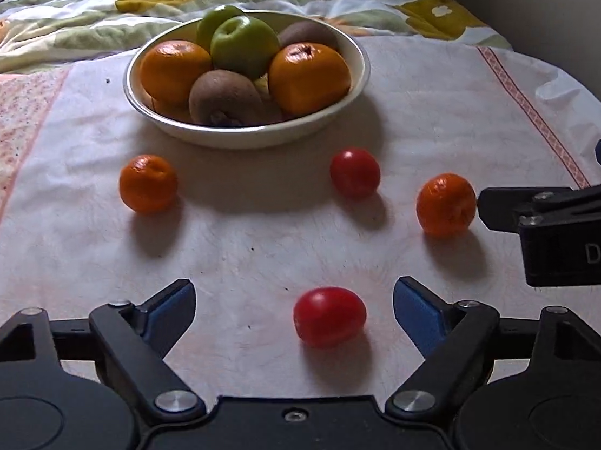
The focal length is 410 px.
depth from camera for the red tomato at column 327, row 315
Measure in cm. About 18.3 cm.
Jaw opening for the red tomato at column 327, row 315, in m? About 0.035 m.
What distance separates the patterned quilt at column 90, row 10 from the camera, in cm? About 86.1 cm.
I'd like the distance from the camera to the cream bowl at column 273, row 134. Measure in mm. About 254 mm.
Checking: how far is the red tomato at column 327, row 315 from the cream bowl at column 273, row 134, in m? About 0.122 m.
